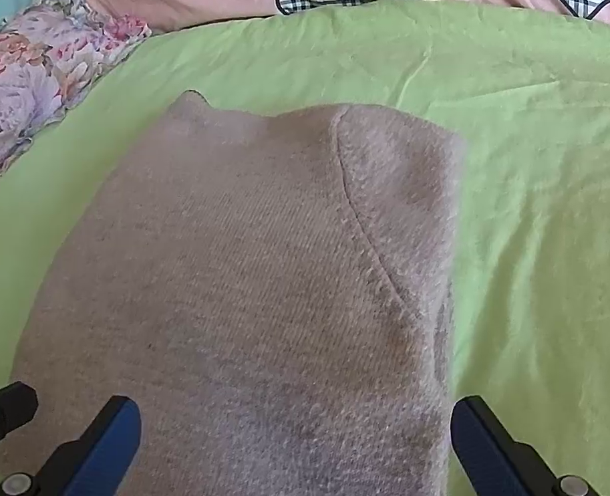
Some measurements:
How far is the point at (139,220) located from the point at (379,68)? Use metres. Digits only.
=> 0.271
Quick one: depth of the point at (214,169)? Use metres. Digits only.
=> 0.235
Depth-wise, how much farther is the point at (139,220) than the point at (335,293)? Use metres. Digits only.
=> 0.044
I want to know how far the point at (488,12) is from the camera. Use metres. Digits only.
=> 0.370
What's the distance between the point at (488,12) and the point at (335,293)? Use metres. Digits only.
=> 0.402
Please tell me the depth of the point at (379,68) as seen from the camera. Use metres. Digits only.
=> 0.359
